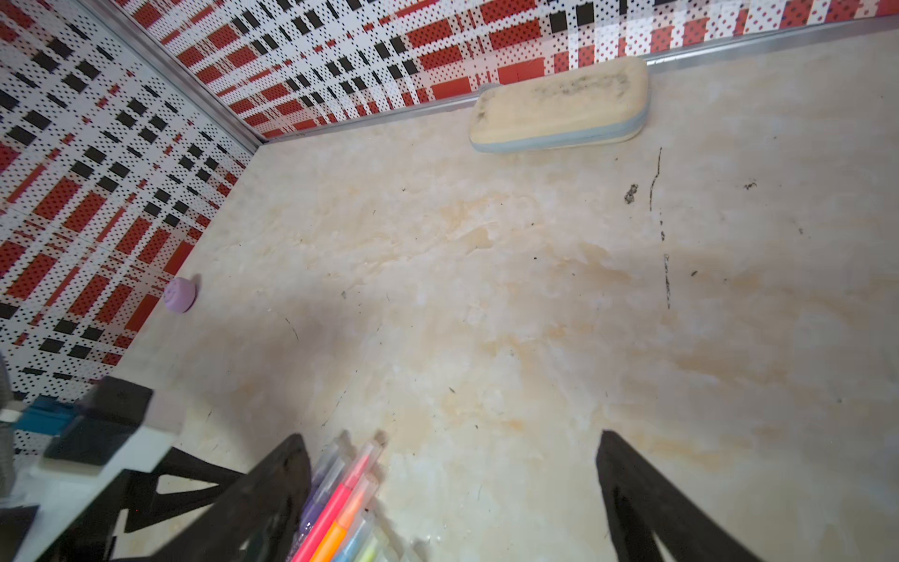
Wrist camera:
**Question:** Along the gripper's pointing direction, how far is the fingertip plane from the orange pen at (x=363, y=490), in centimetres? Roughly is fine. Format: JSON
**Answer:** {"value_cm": 9}

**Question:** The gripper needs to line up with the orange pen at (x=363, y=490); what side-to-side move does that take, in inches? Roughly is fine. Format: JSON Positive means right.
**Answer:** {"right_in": -3}

